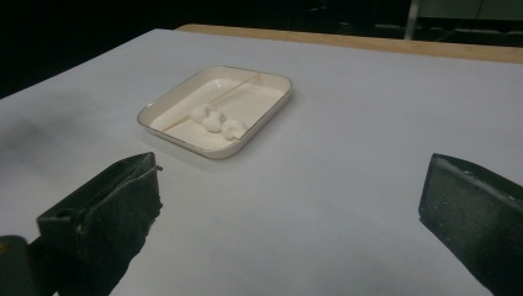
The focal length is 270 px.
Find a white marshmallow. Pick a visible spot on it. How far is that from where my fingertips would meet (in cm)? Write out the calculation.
Where the fingertips would meet: at (282, 163), depth ≈ 11.2 cm
White marshmallow: at (234, 127), depth ≈ 27.8 cm
Forward = object depth - fingertip depth = 27.8 - 11.2 = 16.6 cm
Right of the fingertips ≈ -3.6 cm
Down from the fingertips ≈ -2.7 cm
Distance = sqrt(forward^2 + right^2 + down^2) = sqrt(16.6^2 + (-3.6)^2 + (-2.7)^2) = 17.2 cm
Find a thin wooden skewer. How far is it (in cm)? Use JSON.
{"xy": [177, 123], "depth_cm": 32.3}
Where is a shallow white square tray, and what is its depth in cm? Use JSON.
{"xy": [246, 93], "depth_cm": 35.4}
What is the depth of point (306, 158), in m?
0.250
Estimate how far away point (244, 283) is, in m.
0.175
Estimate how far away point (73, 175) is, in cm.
28.3
